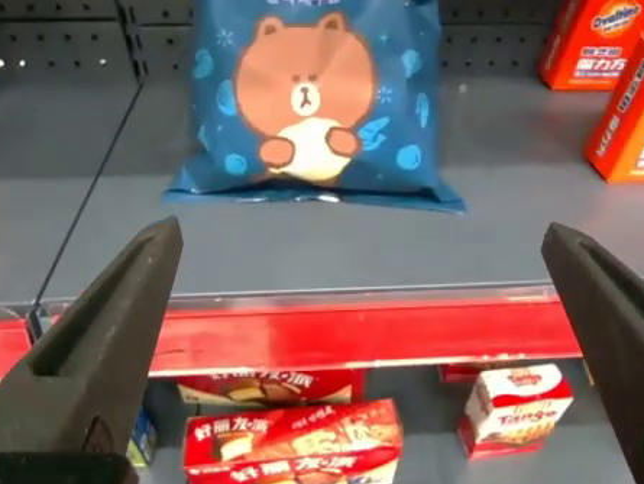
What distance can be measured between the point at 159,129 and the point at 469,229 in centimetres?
25.2

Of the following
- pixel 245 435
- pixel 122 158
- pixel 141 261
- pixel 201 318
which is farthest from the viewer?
pixel 245 435

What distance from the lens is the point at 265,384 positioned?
1.910 feet

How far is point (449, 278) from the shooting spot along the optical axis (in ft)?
0.872

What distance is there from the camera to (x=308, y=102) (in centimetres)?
28.1

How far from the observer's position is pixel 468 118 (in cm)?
40.3

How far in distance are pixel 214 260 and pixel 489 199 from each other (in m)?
0.185

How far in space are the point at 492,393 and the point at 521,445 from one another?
0.120 m

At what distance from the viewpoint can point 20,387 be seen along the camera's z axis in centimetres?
7.3

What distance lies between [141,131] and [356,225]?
20.2 centimetres

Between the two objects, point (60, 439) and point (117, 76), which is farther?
point (117, 76)

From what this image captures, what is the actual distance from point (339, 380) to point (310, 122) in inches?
14.96

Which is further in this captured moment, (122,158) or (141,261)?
(122,158)

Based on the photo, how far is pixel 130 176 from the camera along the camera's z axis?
13.32 inches

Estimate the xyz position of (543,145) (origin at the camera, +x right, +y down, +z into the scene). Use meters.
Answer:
(0.175, -0.076, 0.370)

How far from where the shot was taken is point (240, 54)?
0.897 ft

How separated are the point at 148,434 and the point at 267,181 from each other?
41.5cm

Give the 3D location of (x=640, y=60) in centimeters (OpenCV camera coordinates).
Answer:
(20.4, -11.6, 29.8)

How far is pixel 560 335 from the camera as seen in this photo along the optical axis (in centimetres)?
26.9

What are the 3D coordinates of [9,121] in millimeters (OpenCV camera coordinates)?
(-258, -100, 396)

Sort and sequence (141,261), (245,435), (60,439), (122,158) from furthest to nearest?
(245,435), (122,158), (141,261), (60,439)

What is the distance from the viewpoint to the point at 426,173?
0.976 feet

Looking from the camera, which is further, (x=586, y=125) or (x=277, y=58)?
(x=586, y=125)
